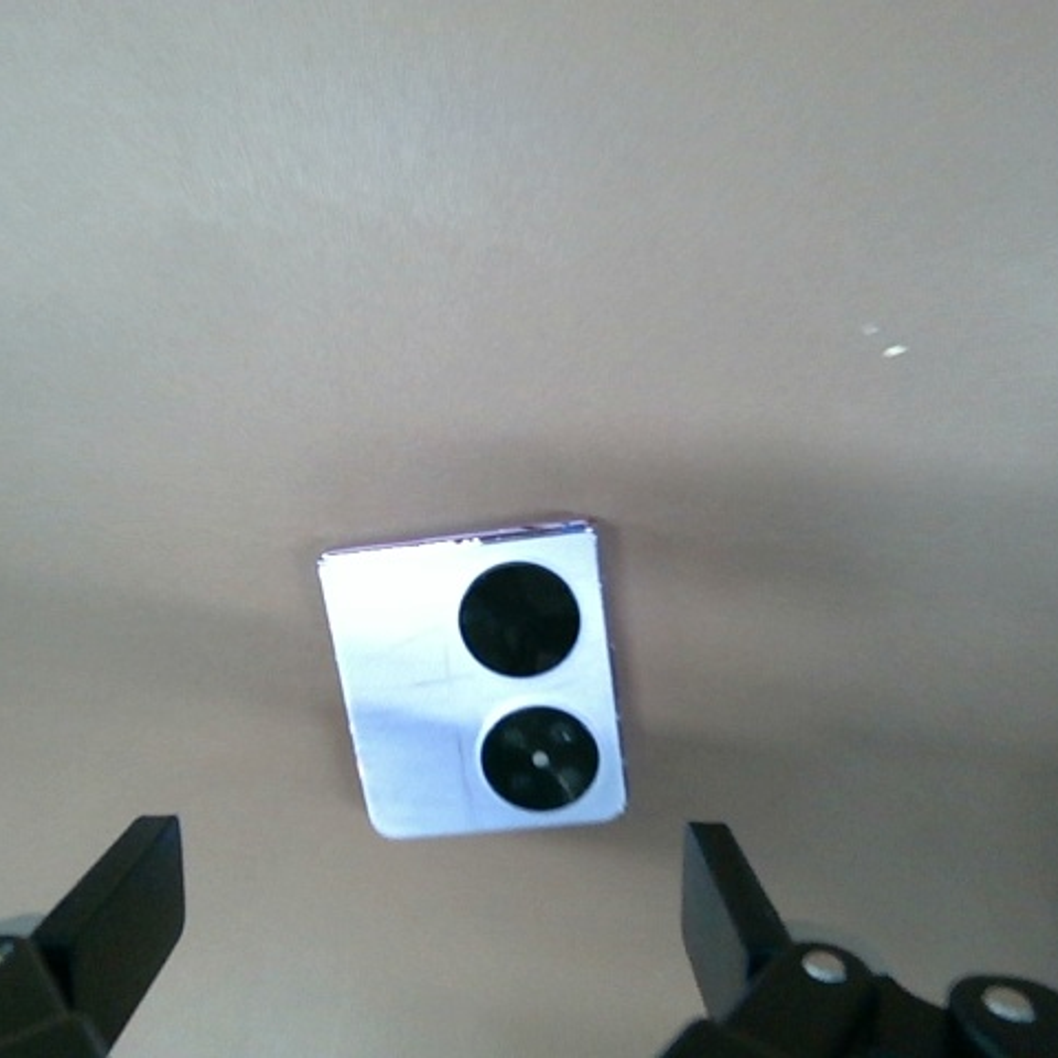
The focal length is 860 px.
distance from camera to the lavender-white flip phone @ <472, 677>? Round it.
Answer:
9in.
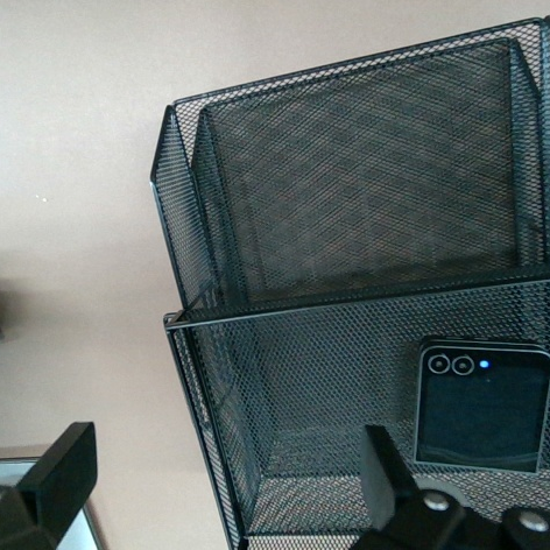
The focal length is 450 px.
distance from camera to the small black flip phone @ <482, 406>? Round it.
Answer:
10in.
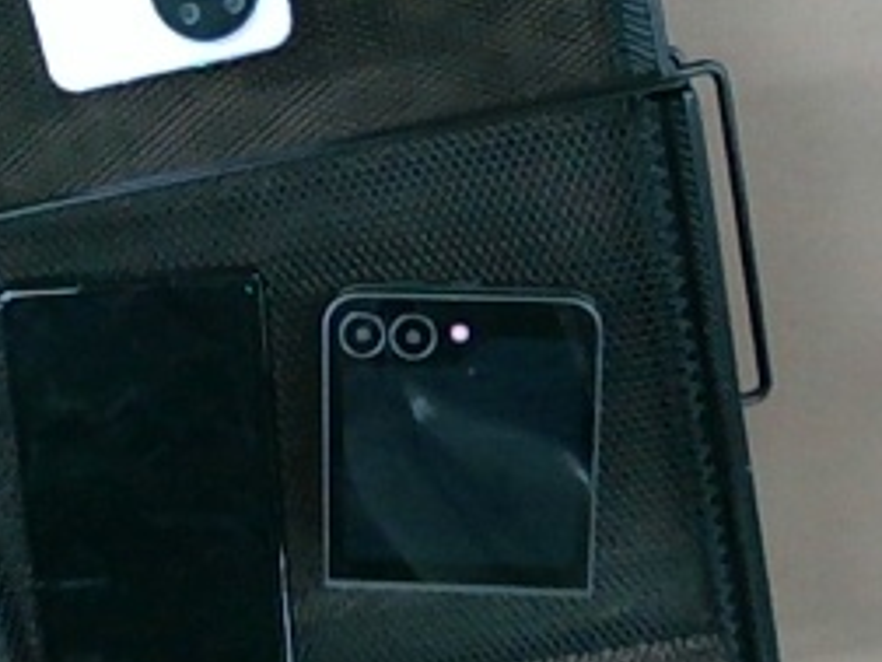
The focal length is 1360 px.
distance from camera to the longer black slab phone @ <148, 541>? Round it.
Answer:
15in.
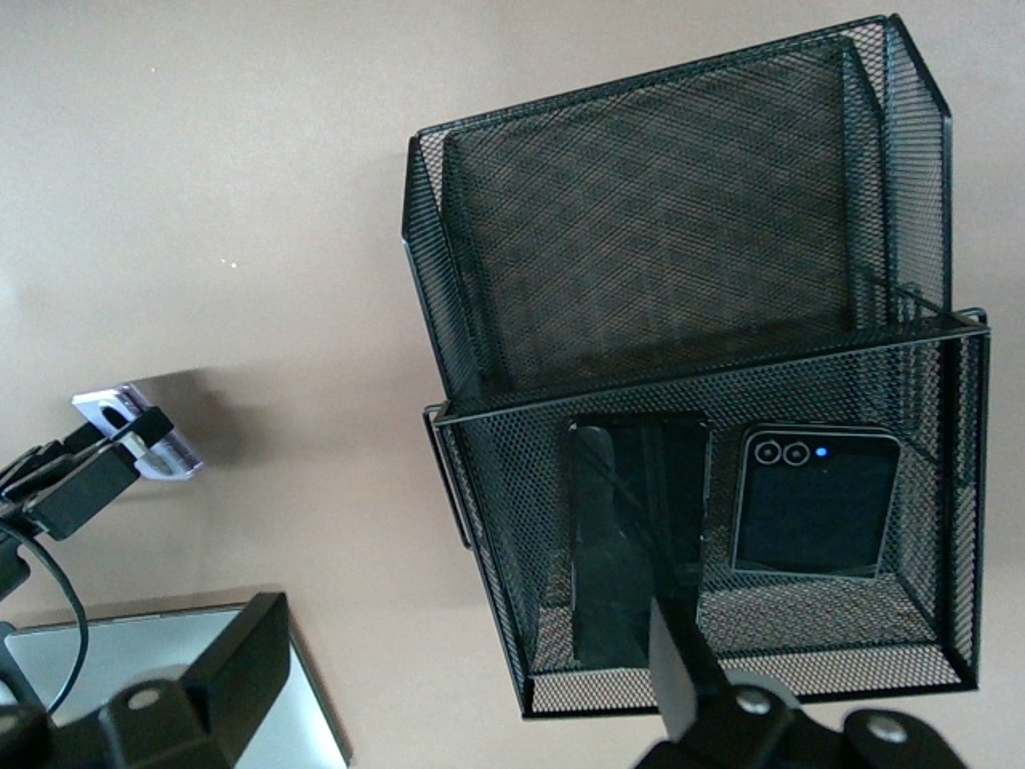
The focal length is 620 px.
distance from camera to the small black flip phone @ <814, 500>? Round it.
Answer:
12in.
